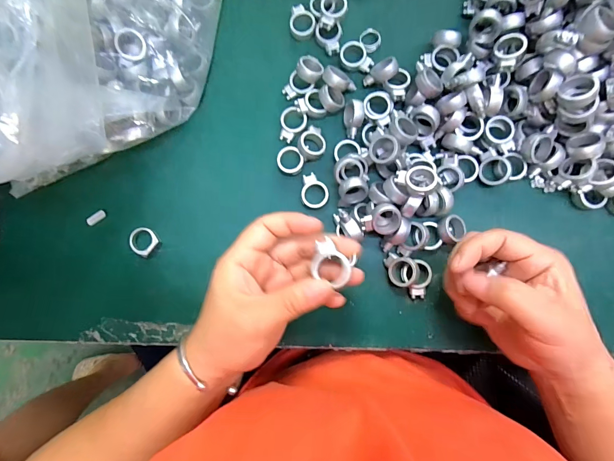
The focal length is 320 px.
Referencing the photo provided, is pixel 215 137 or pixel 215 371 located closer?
pixel 215 371

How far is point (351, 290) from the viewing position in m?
0.300

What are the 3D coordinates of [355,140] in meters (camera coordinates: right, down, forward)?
(0.046, -0.086, 0.306)

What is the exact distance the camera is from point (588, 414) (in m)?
0.212

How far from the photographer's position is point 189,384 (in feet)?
0.707

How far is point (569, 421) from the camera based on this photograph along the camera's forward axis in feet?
0.742

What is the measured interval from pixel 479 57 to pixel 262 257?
27.3 centimetres

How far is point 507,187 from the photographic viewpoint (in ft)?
0.983

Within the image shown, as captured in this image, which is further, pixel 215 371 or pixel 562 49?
pixel 562 49

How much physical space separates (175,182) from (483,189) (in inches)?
11.79

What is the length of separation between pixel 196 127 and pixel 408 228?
22.9 cm

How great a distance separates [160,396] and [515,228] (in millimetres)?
327

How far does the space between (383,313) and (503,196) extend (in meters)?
0.158

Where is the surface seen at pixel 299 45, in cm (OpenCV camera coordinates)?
(-0.7, -18.8, 32.6)

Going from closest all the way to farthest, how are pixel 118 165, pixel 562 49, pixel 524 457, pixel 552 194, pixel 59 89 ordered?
pixel 524 457, pixel 59 89, pixel 562 49, pixel 552 194, pixel 118 165

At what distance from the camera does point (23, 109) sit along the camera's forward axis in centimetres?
21.1

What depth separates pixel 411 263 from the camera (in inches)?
11.11

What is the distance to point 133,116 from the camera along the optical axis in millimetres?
282

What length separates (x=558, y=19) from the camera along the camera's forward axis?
267 mm

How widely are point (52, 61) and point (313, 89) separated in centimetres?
20.2

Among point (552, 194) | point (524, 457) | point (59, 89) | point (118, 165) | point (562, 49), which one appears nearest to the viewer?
point (524, 457)

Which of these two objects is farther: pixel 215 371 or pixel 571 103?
pixel 571 103

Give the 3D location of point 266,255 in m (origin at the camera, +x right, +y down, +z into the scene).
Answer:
(-0.029, 0.018, 0.228)
